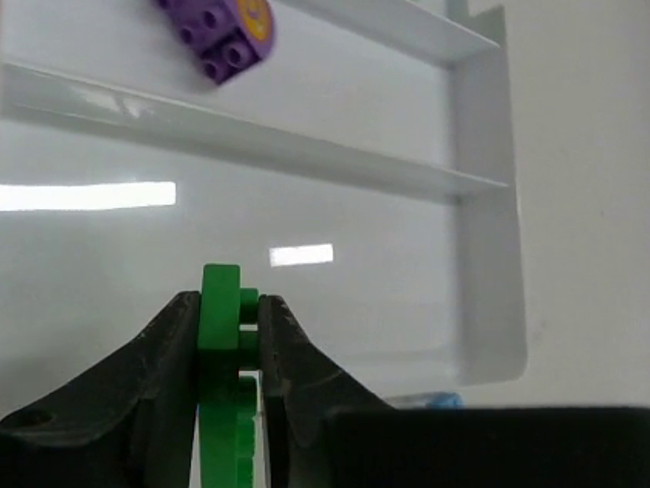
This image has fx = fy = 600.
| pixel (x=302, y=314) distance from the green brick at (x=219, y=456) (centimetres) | 12.2 |
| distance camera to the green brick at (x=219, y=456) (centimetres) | 14.7 |
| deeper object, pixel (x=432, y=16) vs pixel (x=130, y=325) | pixel (x=432, y=16) |
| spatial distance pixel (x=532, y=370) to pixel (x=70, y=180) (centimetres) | 30.4 |
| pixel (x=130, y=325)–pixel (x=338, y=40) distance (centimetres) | 17.6 |
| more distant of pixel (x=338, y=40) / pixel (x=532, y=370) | pixel (x=532, y=370) |
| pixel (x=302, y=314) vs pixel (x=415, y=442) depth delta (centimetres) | 23.2 |
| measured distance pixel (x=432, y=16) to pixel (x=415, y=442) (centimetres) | 30.5 |
